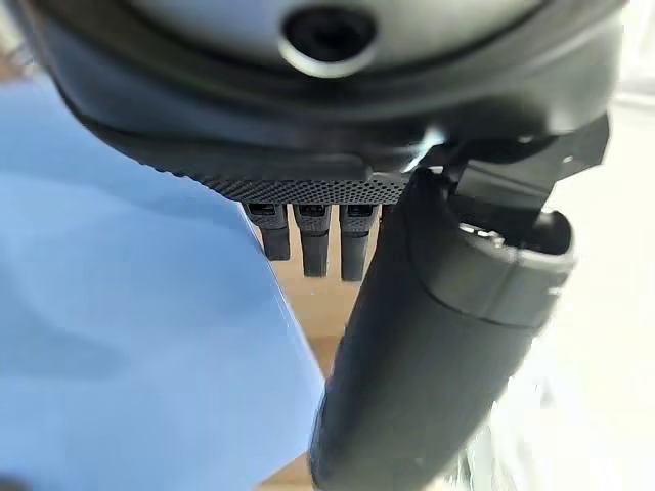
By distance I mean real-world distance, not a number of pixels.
Q1. How far is the point at x=57, y=301 away from the point at x=148, y=364? Reply in plain English.
A1. Approximately 5.4 centimeters.

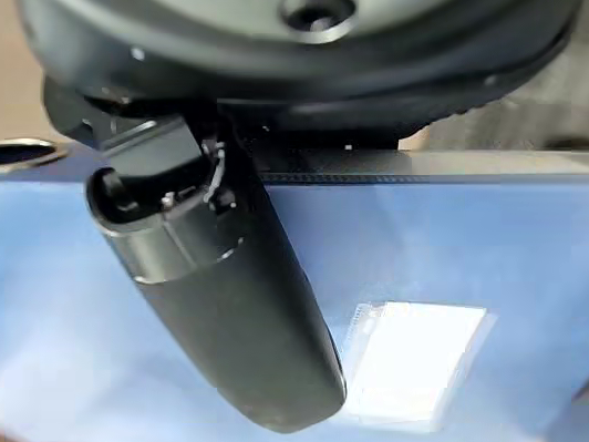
Q2. How far is the point at x=411, y=302 away from the point at x=565, y=213? Reply in plain English.
A2. Approximately 5.0 centimeters.

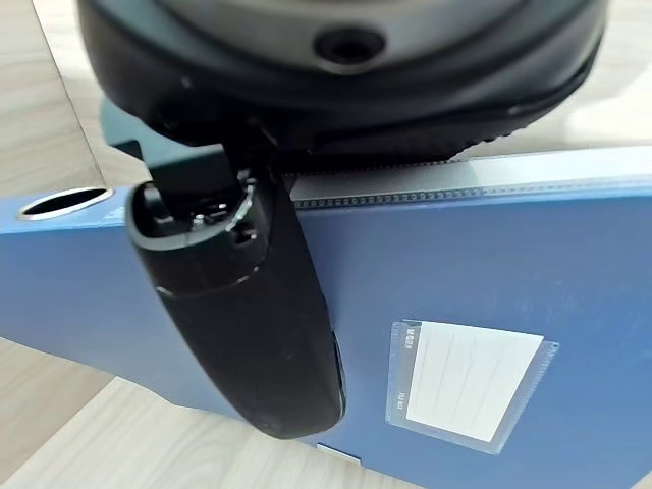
Q3. How far is the point at x=258, y=412 away from the point at x=122, y=322? Reply in plain English.
A3. Approximately 9.0 centimeters.

